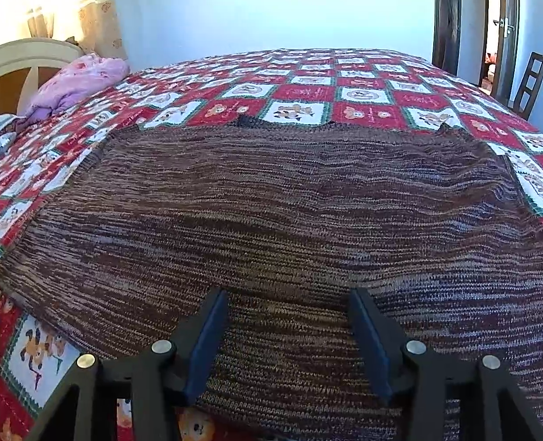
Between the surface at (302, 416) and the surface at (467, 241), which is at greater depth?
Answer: surface at (467, 241)
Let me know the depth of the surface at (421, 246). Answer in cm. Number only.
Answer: 12.1
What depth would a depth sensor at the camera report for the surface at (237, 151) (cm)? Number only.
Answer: 21.3
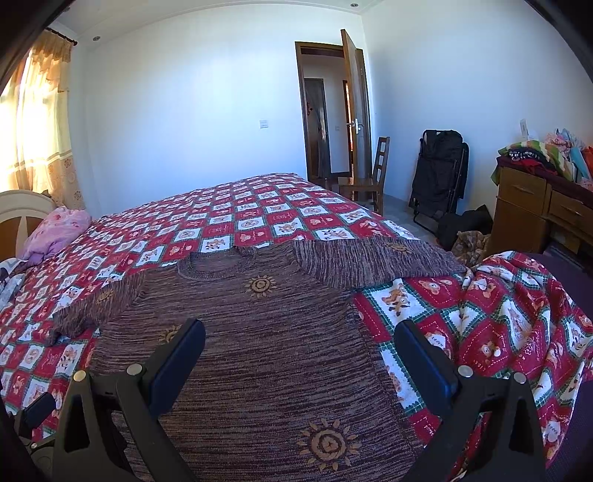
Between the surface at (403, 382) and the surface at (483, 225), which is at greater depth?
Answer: surface at (483, 225)
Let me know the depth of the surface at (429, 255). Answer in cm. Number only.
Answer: 37.7
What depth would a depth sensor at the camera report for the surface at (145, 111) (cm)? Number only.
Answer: 156.2
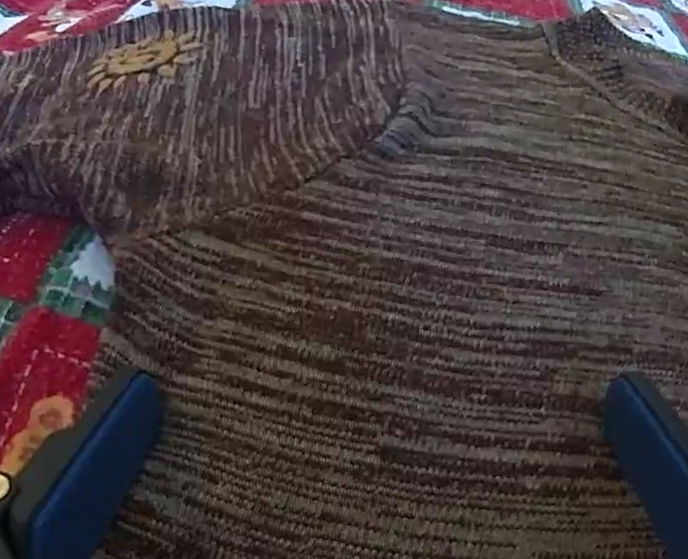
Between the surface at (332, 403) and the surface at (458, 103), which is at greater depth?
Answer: surface at (458, 103)
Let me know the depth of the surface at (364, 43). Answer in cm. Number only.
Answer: 21.1
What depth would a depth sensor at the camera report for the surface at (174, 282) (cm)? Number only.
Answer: 12.4
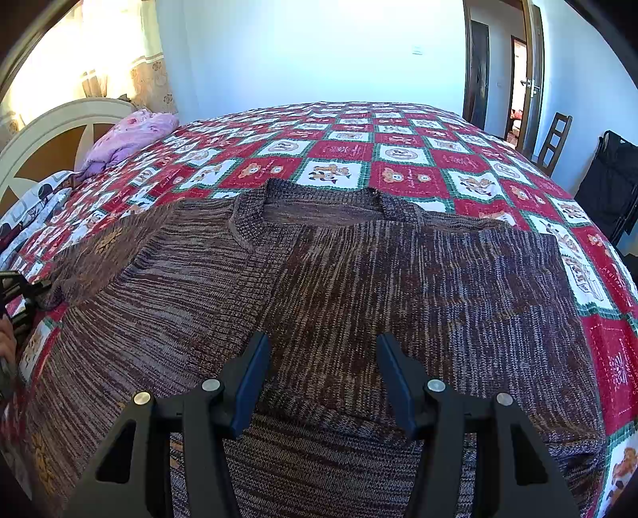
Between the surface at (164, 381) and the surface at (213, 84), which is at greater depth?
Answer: surface at (213, 84)
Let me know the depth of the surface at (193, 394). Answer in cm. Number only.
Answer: 6.3
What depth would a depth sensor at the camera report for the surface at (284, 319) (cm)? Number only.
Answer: 13.2
